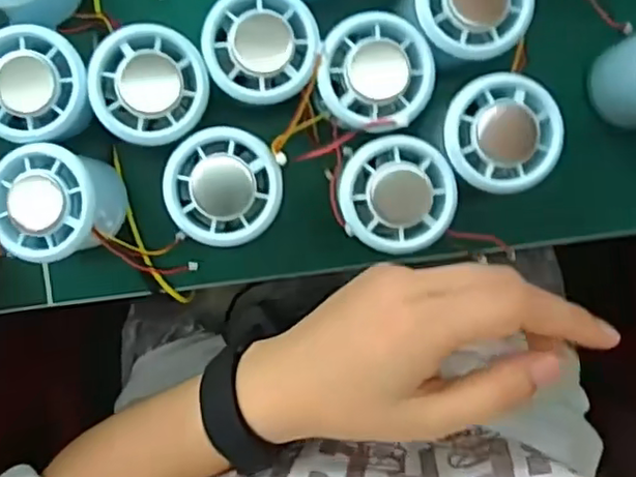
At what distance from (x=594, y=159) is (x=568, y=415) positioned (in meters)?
0.212

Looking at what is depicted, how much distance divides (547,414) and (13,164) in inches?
16.15

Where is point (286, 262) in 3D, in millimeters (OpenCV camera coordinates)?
(-22, 14, 400)

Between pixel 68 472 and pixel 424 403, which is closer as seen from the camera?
pixel 424 403

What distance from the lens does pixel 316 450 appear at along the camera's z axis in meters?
0.344

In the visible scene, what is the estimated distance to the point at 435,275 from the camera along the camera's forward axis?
28.9cm

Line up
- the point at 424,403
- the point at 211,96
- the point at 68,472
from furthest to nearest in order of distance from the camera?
the point at 68,472
the point at 211,96
the point at 424,403

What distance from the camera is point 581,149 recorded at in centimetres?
40.4

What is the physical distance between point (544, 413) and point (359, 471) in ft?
0.744

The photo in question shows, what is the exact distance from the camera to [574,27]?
391 millimetres

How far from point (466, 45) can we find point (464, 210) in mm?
117

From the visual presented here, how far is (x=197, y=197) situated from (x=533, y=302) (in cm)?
15.3

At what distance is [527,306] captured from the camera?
0.264 meters

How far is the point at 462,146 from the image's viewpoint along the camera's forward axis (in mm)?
329

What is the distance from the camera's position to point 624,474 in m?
0.682

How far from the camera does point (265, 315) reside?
1.161ft

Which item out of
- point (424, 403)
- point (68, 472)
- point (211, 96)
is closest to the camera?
point (424, 403)

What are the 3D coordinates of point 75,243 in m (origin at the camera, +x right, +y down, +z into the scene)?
(-0.117, 0.003, 0.294)

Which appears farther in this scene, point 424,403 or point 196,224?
point 196,224

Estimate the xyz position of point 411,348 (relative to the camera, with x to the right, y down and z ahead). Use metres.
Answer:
(0.035, 0.042, 0.263)

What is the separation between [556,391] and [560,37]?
0.272 m

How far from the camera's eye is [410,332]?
10.30 inches

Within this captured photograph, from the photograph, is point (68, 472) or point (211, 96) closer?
point (211, 96)
